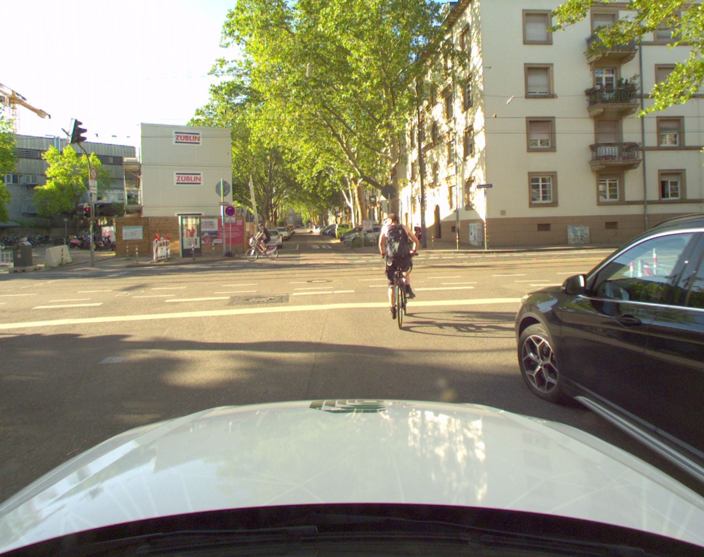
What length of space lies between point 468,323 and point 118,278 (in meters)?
13.4

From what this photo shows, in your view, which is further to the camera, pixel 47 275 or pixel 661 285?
pixel 47 275

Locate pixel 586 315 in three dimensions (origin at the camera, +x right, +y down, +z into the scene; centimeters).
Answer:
(166, 25, 332)

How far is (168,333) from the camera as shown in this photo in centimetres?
728

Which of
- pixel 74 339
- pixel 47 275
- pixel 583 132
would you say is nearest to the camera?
pixel 74 339

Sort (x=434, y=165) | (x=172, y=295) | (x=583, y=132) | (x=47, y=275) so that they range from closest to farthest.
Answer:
(x=172, y=295) → (x=47, y=275) → (x=583, y=132) → (x=434, y=165)

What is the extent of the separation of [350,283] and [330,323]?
17.3 ft

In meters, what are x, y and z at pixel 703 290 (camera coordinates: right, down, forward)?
(1.86, 0.05, 2.49)

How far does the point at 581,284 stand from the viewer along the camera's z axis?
3.45 m

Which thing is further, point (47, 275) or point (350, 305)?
point (47, 275)

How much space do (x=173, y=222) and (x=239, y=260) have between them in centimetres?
804

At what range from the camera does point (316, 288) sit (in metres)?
11.6

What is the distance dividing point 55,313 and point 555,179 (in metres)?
25.7

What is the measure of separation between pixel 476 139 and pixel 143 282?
2069cm

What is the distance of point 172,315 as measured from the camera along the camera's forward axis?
8766 millimetres

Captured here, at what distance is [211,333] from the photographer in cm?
712

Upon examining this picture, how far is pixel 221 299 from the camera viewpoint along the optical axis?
1070 cm

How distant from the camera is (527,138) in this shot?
85.5ft

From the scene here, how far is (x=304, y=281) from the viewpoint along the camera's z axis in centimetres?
1334

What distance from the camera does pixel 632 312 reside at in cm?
289

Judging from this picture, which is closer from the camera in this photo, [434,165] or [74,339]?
[74,339]

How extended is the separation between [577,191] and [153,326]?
25.8 meters

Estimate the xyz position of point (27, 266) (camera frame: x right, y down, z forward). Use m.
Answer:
(-15.98, -0.59, 21.93)
